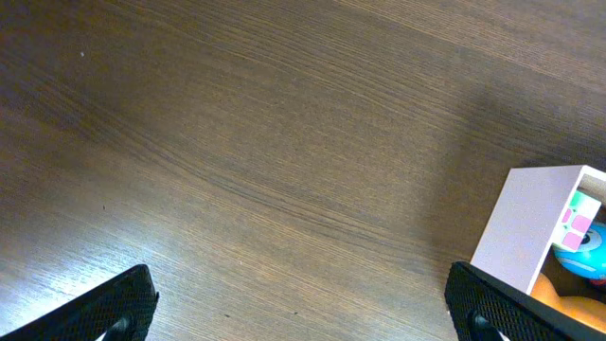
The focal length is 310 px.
Along the gripper's pointing direction, the blue ball at x=583, y=261 lies ahead of the fingertips by 16.6 cm.
In the left-right direction, the blue ball at x=583, y=261 is displaced from the claw by 28.2 cm right.
